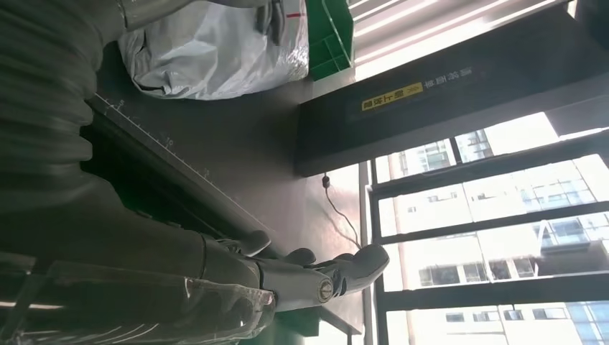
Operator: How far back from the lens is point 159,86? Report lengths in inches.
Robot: 10.5 in
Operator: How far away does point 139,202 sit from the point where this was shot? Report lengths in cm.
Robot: 30.0 cm
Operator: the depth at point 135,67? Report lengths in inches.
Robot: 9.9 in
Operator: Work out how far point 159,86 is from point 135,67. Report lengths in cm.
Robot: 2.3 cm
